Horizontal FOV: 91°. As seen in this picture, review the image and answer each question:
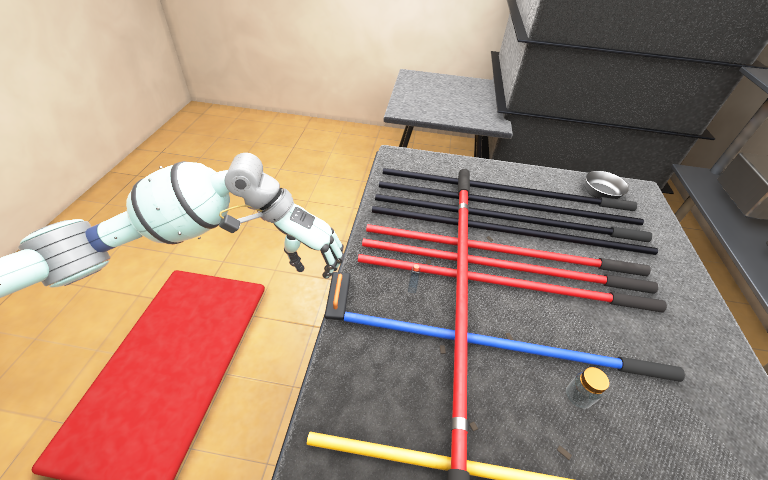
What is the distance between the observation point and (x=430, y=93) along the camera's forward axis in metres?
2.24

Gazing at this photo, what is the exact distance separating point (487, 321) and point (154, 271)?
1.79 metres

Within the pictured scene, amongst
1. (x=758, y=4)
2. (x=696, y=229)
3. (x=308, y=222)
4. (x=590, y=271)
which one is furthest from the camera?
(x=696, y=229)

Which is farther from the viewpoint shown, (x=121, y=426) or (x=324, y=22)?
(x=324, y=22)

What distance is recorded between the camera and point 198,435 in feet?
4.86

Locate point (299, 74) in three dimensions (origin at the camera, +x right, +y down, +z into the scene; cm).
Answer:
(-67.5, -132.3, 304.3)

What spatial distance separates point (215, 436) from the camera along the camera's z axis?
4.862ft

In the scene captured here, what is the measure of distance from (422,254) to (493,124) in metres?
1.13

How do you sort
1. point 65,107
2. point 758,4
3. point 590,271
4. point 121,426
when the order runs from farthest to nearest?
1. point 65,107
2. point 758,4
3. point 121,426
4. point 590,271

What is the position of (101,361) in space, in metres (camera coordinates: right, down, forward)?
(-1.236, 0.531, 1.665)

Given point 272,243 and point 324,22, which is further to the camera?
point 324,22

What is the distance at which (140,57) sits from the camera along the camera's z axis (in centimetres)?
271.9

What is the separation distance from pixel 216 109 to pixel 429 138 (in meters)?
1.85

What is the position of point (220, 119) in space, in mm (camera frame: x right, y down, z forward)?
(-1360, -1003, 3168)

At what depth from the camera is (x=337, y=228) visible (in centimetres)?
233.6

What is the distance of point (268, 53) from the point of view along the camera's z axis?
9.728 feet

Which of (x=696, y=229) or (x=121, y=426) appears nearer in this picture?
(x=121, y=426)

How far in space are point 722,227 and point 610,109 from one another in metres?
0.74

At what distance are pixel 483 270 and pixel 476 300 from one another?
12.5cm

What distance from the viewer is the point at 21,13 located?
6.278 ft

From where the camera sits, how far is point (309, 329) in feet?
6.02

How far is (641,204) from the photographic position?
149.6 cm

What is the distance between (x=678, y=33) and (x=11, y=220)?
3375 millimetres
